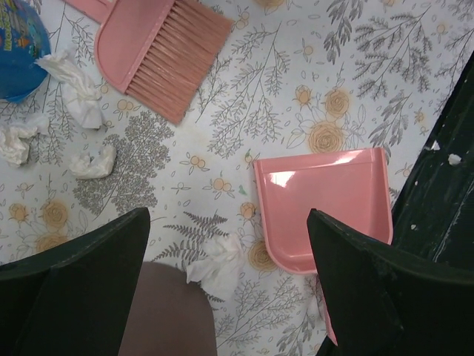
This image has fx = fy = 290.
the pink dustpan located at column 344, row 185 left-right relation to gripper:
Right
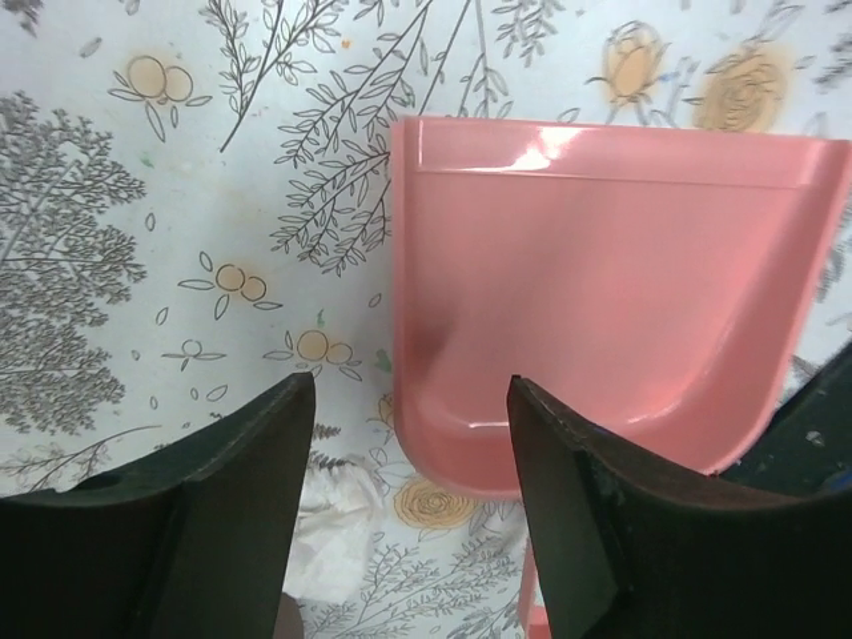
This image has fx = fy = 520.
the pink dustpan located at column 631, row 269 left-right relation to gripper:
Right
